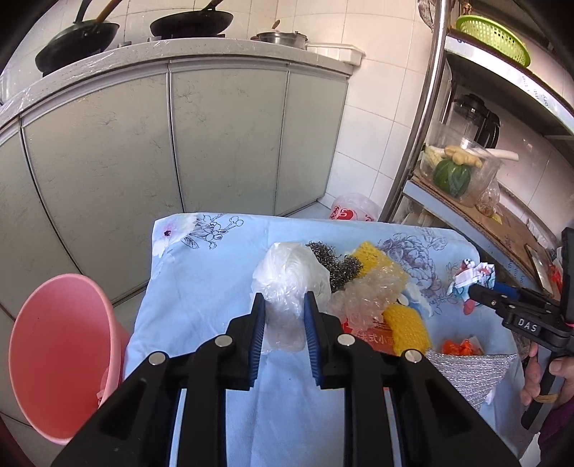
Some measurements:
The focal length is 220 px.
Where in the image do you see an orange wrapper, and how far from the camera (in centimetres)?
(x=459, y=347), 16.7 cm
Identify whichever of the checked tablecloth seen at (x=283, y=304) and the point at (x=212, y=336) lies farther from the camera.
Checked tablecloth not visible.
